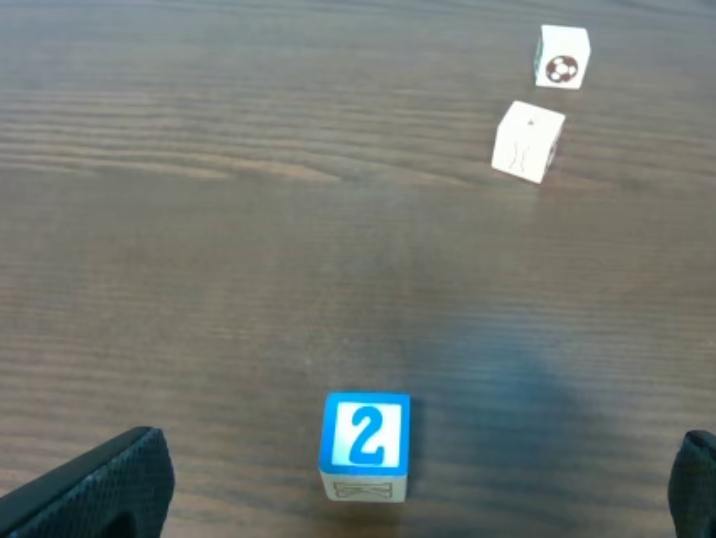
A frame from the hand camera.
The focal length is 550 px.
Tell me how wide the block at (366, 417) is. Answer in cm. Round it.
3 cm.

